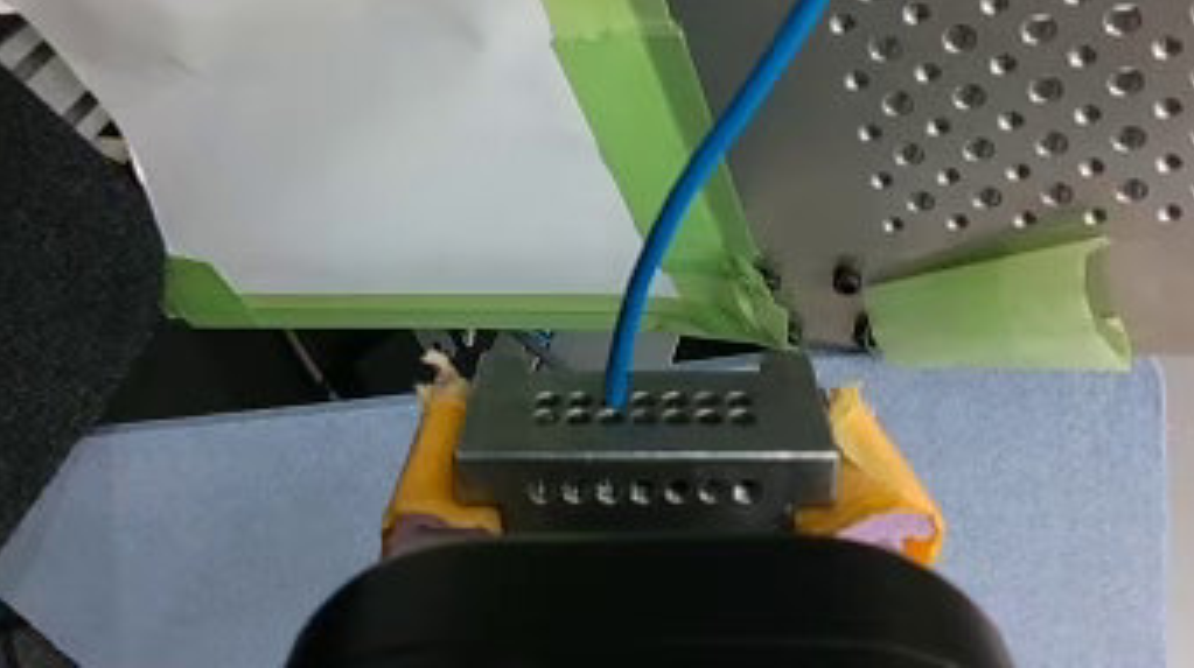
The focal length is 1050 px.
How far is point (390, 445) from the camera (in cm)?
48.2
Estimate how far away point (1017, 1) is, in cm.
27.5
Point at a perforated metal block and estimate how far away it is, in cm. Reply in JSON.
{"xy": [1080, 64], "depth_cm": 28.5}
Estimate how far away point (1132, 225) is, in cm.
32.0
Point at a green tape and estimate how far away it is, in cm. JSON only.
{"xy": [1013, 309], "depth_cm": 34.6}
